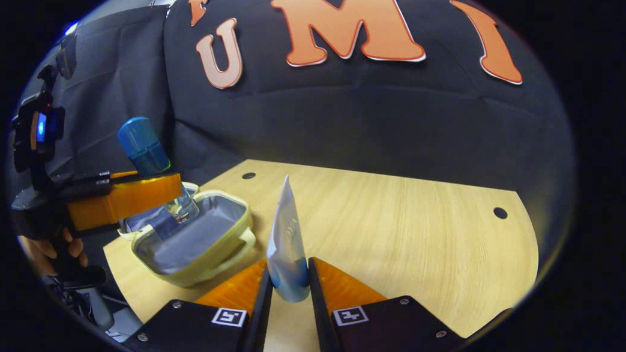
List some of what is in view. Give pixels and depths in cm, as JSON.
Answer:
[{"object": "tube", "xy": [287, 243], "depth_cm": 11.0}]

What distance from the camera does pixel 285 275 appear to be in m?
0.104

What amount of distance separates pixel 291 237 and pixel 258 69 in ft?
1.911

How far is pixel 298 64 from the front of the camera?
0.442 meters

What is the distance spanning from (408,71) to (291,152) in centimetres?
48.6

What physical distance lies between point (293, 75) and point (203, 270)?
57.6cm

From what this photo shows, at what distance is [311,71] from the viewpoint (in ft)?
1.465

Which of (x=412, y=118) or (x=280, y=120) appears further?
(x=280, y=120)

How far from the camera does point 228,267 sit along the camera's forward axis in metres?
0.297

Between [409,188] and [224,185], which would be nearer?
[409,188]

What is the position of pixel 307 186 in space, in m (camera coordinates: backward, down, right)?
(-0.588, 0.035, -0.016)

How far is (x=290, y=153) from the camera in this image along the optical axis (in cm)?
68.2

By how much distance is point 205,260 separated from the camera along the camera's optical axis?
27.9 cm

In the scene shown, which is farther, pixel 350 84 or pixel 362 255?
pixel 350 84

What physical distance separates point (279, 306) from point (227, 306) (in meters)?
0.248

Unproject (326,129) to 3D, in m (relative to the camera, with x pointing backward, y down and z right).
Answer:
(-0.562, -0.156, 0.044)

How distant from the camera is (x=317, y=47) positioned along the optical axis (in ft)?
1.280

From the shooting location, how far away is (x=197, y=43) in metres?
0.492
